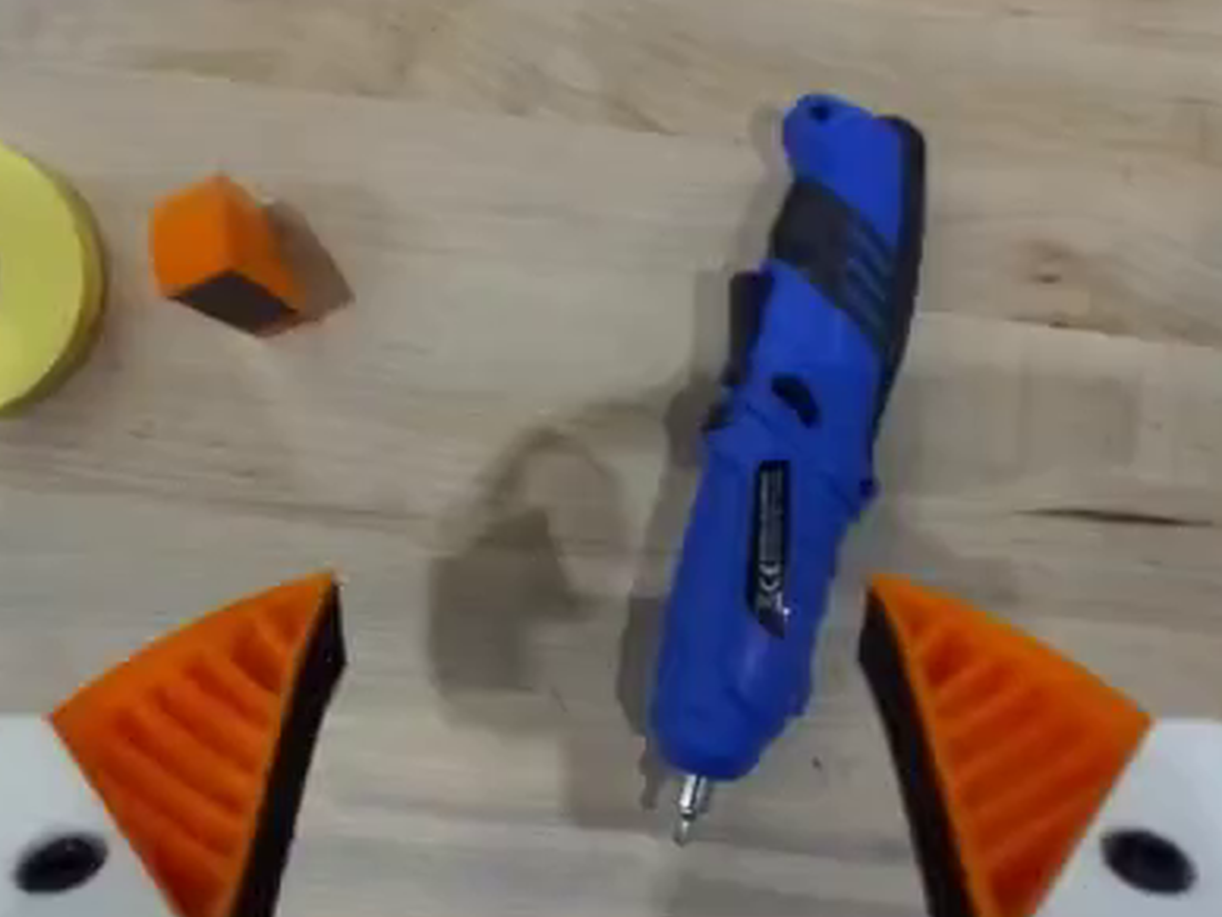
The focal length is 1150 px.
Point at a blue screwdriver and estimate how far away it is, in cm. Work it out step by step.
Pixel: (826, 297)
Edge pixels: (716, 783), (863, 112)
Size in the image = sqrt((863 - 716)**2 + (783 - 112)**2) = 687 px
Physical size ~ 20.0 cm
Depth = focal length * physical size / size in the image = 1150 * 20.0 / 687 = 33.5 cm
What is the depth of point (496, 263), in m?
0.37
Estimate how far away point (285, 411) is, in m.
0.37
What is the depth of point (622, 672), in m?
0.38
